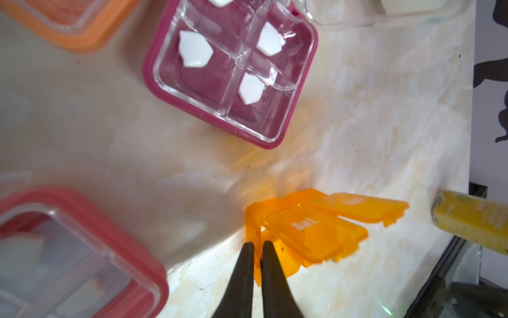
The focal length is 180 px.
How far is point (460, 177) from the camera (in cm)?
28.9
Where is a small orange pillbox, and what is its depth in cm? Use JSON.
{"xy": [310, 234], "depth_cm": 8.3}
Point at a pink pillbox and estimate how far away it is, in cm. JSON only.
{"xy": [69, 254], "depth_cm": 7.1}
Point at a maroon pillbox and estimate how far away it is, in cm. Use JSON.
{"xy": [230, 69], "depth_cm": 8.4}
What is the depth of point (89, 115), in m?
0.071
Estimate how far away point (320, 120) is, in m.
0.130
